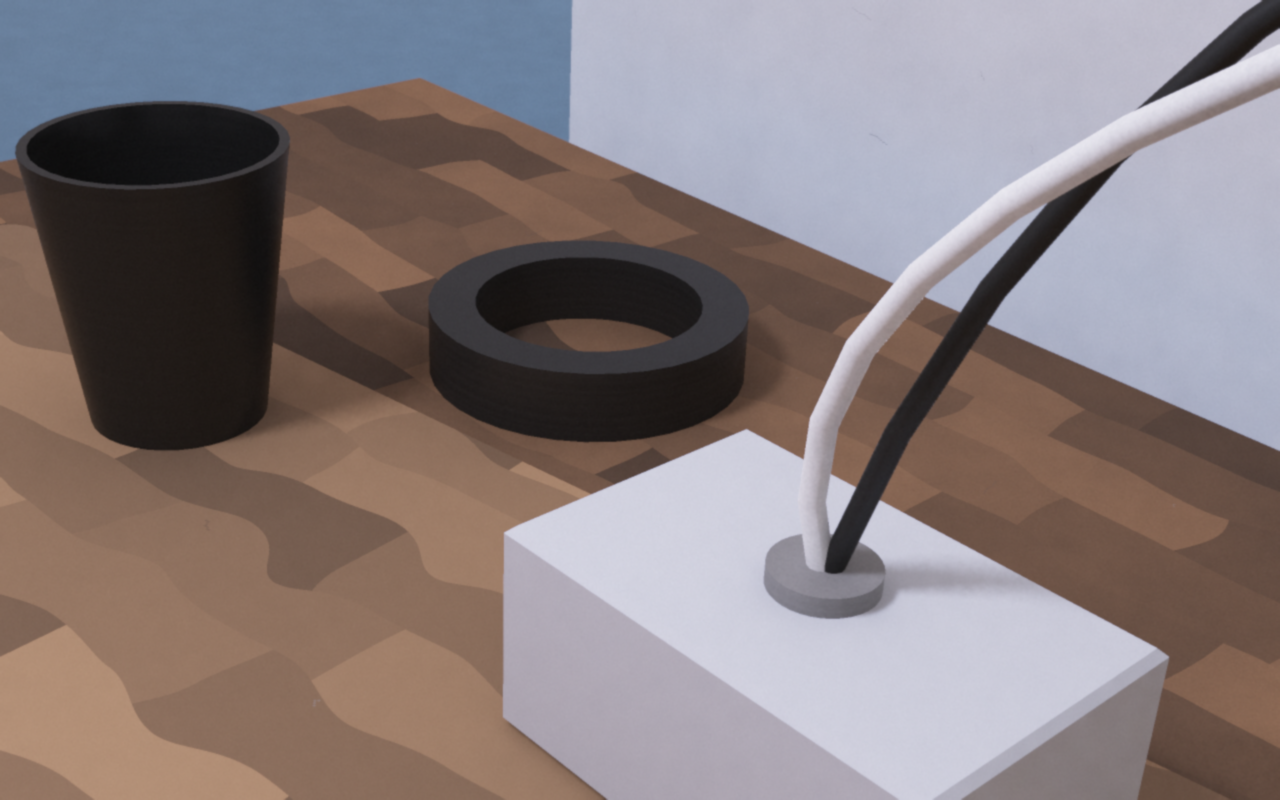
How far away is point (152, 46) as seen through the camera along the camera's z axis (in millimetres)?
2954

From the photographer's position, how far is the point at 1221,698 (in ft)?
1.41

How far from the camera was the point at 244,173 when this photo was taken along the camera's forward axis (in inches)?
18.86

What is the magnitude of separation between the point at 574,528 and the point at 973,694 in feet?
0.32

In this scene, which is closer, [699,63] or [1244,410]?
[1244,410]

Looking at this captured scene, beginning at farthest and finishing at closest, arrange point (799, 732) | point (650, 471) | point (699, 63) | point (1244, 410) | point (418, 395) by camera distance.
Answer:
point (699, 63), point (1244, 410), point (418, 395), point (650, 471), point (799, 732)

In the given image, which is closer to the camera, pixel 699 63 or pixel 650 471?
pixel 650 471

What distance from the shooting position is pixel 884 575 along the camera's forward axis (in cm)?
36.1

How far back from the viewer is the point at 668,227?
69.7 centimetres

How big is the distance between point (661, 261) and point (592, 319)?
0.03 meters

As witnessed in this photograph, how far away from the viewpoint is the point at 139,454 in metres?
0.51

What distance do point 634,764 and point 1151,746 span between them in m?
0.13

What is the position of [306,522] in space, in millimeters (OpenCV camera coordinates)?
(-94, 35, 483)

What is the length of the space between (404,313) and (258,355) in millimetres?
101

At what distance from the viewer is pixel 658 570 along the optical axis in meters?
0.37

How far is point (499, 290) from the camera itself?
1.942 feet

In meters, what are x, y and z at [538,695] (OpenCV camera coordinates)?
(-0.023, 0.068, 0.392)
